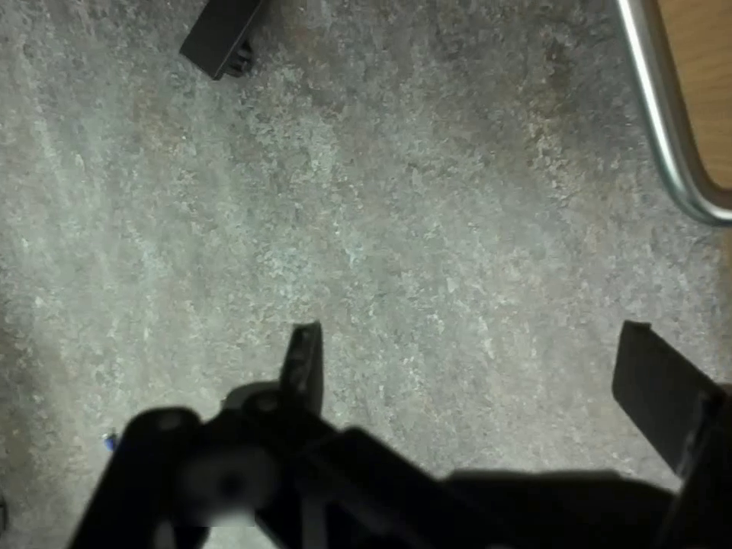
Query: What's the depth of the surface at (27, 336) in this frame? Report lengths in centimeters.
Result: 108.1 cm
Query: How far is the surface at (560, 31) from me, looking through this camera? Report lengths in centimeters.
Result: 77.6 cm
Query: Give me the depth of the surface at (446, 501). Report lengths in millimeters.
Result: 80 mm
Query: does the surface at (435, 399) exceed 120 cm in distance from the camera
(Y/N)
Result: N
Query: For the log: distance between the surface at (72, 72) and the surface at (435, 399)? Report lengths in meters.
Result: 0.816 m
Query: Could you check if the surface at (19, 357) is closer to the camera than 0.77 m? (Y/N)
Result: N
